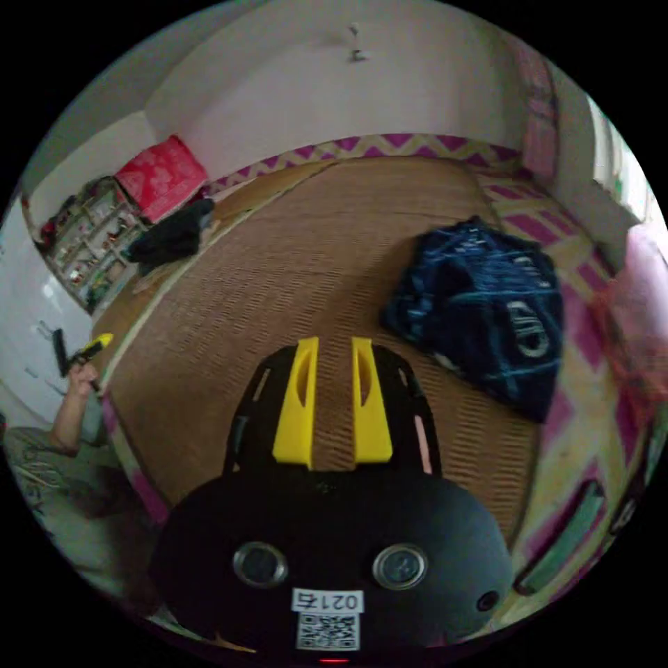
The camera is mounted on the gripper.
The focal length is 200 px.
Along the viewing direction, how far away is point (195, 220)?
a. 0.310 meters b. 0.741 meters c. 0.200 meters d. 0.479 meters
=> d. 0.479 meters
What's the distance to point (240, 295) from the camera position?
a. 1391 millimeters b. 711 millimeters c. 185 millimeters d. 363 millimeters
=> d. 363 millimeters
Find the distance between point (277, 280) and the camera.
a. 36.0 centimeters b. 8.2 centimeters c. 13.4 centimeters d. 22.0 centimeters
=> a. 36.0 centimeters
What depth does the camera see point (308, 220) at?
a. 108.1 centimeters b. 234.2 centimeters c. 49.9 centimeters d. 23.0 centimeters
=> c. 49.9 centimeters
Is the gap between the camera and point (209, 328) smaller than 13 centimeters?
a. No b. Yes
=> a. No
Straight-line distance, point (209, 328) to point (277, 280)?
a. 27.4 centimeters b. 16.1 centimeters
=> b. 16.1 centimeters
